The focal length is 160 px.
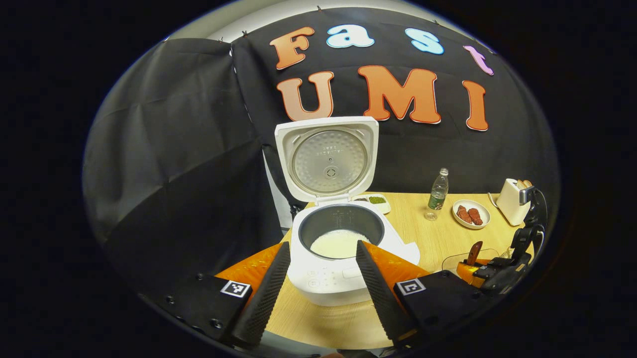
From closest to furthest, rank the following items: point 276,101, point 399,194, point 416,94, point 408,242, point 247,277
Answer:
point 247,277
point 408,242
point 416,94
point 399,194
point 276,101

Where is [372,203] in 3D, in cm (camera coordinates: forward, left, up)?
(66.3, -23.6, -10.1)

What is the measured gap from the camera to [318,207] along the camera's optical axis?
44.8cm

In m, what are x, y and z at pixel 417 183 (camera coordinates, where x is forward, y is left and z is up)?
(0.681, -0.489, -0.003)

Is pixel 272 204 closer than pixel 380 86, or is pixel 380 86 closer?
pixel 380 86

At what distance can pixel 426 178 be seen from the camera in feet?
2.131

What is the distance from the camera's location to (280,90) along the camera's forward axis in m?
0.747

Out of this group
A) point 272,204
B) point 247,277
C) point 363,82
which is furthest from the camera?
point 272,204

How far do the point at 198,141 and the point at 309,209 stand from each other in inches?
22.11

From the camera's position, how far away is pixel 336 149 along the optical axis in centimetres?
36.9

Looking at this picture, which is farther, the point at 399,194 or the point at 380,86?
the point at 399,194

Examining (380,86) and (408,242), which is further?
(380,86)

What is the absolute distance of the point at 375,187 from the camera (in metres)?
0.791

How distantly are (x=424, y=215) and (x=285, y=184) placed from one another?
33.75 inches

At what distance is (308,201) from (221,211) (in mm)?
510

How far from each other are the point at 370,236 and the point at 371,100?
2.009 feet

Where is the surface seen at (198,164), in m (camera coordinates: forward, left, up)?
(0.522, 0.499, 0.084)

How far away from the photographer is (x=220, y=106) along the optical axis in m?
0.623

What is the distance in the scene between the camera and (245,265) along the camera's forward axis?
94 millimetres

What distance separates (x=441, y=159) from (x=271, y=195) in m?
1.120

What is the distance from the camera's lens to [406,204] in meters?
0.617

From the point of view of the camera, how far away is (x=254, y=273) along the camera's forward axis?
3.34 inches
